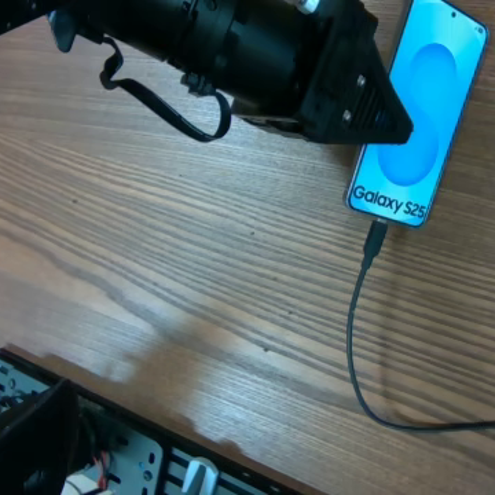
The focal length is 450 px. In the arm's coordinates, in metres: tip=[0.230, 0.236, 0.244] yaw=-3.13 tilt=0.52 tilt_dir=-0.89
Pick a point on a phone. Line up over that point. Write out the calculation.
Phone: at (443, 40)
Spot straight below the gripper: (409, 285)
Error right in the picture ≈ 0.022 m
Error up in the picture ≈ 0.170 m
Picture right, in the arm's axes = (cos(yaw), sin(yaw)) = (cos(-3.13), sin(-3.13)) = (-1.000, -0.012)
Picture up, in the arm's axes = (-sin(yaw), cos(yaw)) = (0.012, -1.000)
Move = error right * picture right + error up * picture up = 0.022 * (-1.000, -0.012) + 0.170 * (0.012, -1.000) = (-0.020, -0.170) m
New position = tip + move = (0.230, 0.236) + (-0.020, -0.170) = (0.210, 0.066) m
Length of the move = sqrt((-0.020)^2 + (-0.170)^2) = 0.171 m
Already lined up (within 0.02 m)? 0.171 >= 0.02, so no
